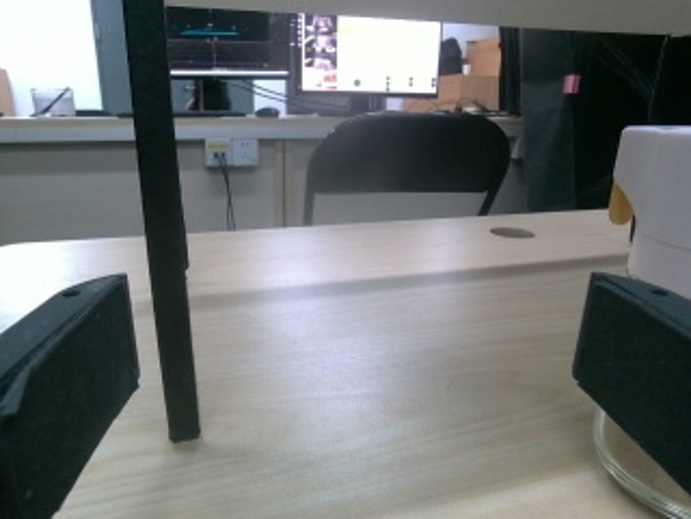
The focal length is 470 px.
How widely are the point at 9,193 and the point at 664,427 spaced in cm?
162.4

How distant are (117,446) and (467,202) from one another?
167.4 centimetres

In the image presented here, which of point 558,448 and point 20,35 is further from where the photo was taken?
point 20,35

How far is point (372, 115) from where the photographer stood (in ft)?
2.987

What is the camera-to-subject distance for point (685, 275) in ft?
0.486

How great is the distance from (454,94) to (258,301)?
2072mm

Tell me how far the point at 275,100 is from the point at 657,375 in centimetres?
197.5

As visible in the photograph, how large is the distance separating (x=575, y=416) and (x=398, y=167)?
806 mm

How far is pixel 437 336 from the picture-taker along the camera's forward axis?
0.299 metres

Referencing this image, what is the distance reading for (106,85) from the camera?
149.33 inches

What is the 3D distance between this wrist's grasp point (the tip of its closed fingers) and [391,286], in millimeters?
267

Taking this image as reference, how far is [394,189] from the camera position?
3.379 feet

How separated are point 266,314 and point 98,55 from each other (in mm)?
4287

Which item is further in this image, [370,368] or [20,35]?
[20,35]

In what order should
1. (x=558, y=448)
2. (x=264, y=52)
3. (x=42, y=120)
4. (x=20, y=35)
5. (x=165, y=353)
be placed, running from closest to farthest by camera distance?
(x=165, y=353), (x=558, y=448), (x=42, y=120), (x=264, y=52), (x=20, y=35)

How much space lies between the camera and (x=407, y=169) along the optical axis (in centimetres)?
99.7

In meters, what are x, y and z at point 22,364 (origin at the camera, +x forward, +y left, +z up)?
(0.058, 0.043, -0.014)

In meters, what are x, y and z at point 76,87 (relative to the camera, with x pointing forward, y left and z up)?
(3.825, 2.303, 1.472)

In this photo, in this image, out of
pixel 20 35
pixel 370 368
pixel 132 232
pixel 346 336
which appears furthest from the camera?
pixel 20 35

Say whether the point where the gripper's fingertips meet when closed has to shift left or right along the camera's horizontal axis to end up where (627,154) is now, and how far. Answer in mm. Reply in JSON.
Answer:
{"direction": "right", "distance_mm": 99}

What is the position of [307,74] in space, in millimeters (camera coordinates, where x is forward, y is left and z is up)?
(1766, 146, 699)

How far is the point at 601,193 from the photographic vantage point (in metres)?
1.512

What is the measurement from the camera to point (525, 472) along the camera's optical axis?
0.620 ft

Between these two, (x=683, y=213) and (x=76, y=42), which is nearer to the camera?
(x=683, y=213)

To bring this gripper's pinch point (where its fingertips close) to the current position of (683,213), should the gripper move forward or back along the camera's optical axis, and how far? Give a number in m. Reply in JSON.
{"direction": "forward", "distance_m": 0.033}

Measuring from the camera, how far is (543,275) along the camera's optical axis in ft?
1.363

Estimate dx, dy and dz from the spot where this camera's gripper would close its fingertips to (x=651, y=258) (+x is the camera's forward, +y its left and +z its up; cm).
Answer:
(4.4, -9.7, 0.8)
